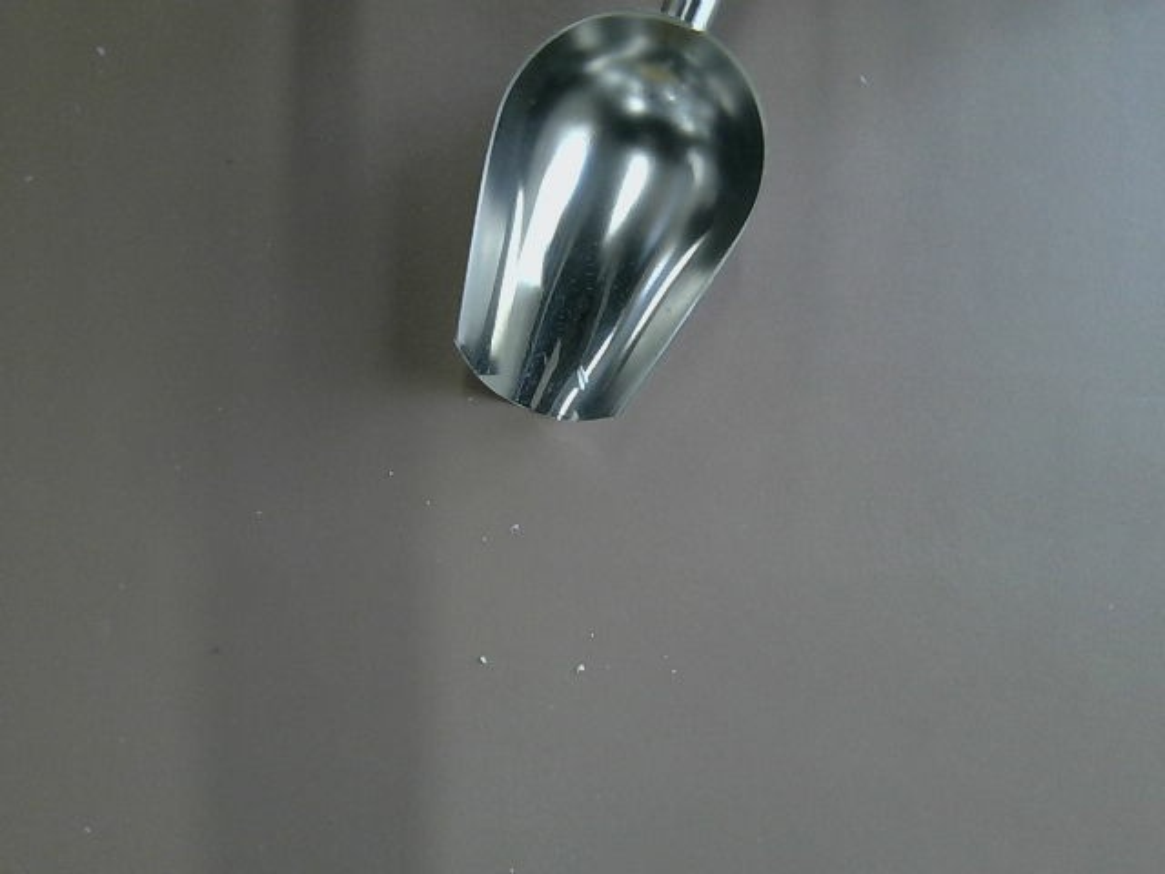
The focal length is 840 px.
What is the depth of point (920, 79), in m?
0.34
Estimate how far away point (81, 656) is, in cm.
33.1
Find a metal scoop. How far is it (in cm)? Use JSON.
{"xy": [625, 162], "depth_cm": 30.9}
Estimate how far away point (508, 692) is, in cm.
33.8
